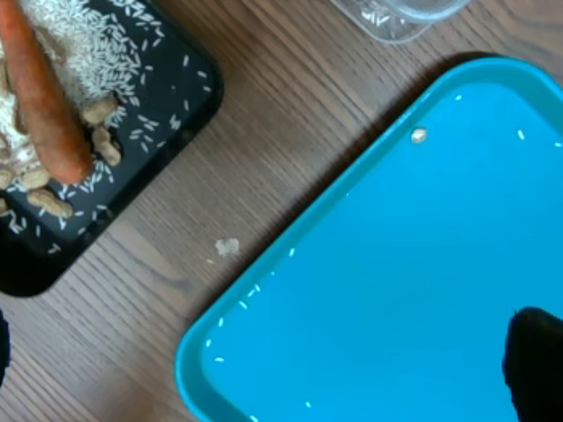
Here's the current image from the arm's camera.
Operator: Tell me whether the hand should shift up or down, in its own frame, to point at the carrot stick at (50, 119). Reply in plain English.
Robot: In the tool frame, the vertical direction toward the carrot stick at (50, 119) is down.
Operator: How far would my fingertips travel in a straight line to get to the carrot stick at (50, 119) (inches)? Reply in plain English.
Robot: Right now, the carrot stick at (50, 119) is 9.5 in from the gripper tips.
